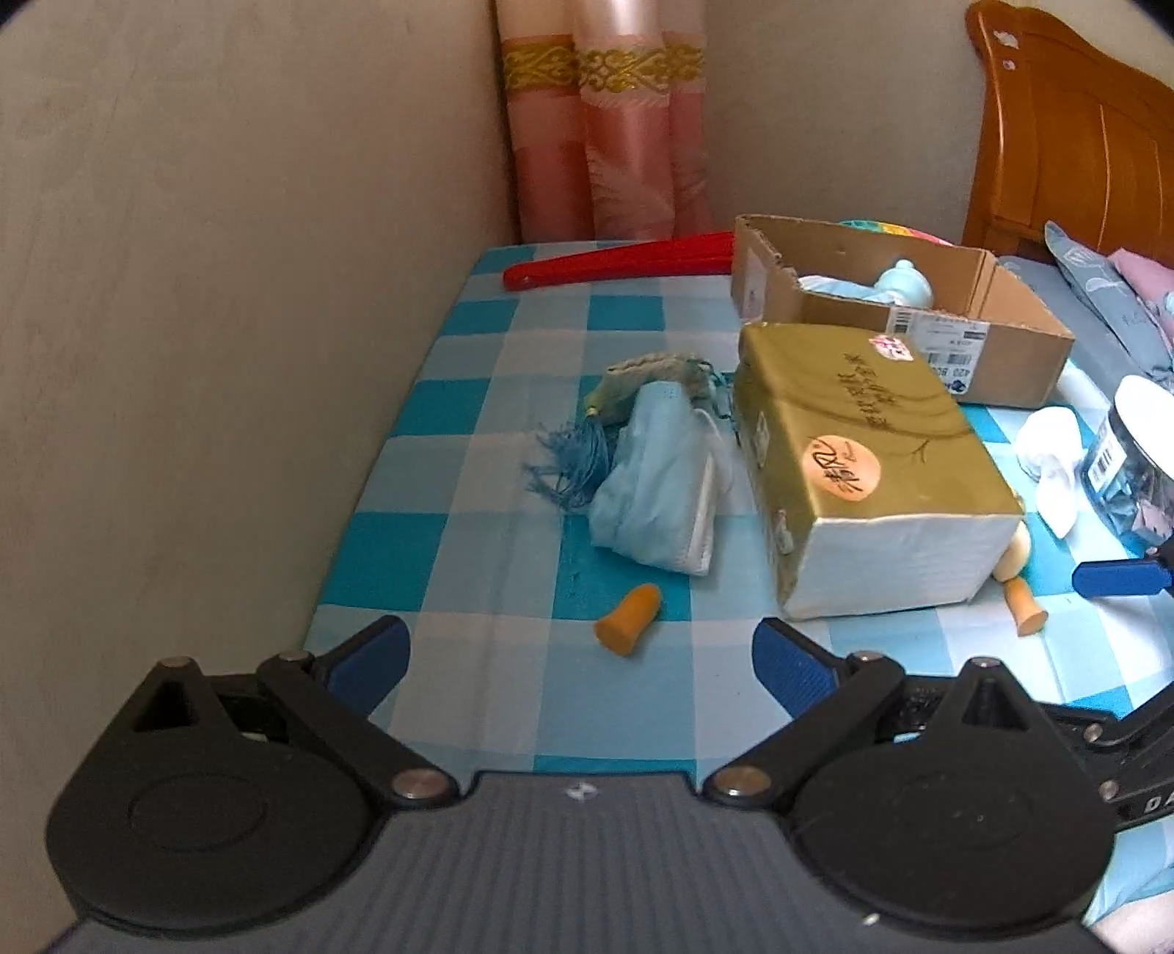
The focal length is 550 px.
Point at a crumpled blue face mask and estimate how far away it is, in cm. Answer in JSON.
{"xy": [657, 490], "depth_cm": 21.8}
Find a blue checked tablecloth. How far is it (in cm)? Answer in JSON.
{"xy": [505, 412], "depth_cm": 30.9}
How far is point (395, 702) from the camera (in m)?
0.189
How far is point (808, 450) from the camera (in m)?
0.183
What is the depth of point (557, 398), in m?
0.314
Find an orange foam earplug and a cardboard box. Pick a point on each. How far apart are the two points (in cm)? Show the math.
Orange foam earplug: at (628, 626), depth ≈ 19.5 cm
Cardboard box: at (976, 352), depth ≈ 26.0 cm
Offset across the image ≈ 26.0 cm
Depth offset = 26.0 - 19.5 = 6.5 cm
Distance = √(offset across the image² + depth offset²) = √(26.0² + 6.5²) = 26.8 cm
